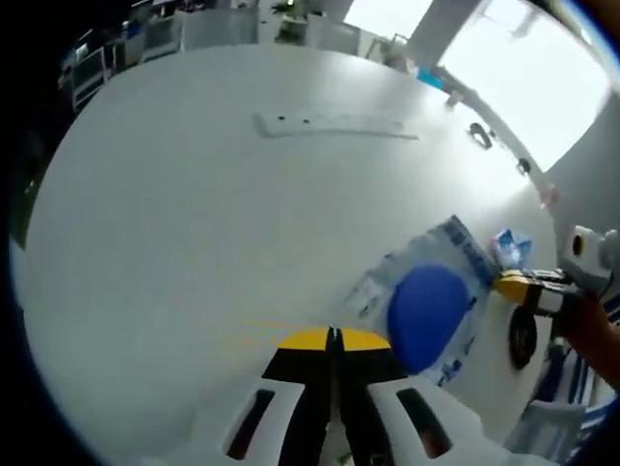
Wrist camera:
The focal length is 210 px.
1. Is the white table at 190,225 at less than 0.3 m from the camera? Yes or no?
yes
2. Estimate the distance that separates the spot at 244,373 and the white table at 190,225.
0.123 m
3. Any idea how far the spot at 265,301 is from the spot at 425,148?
0.374 m
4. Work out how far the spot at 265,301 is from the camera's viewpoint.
0.144 m
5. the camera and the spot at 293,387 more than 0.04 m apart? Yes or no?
yes
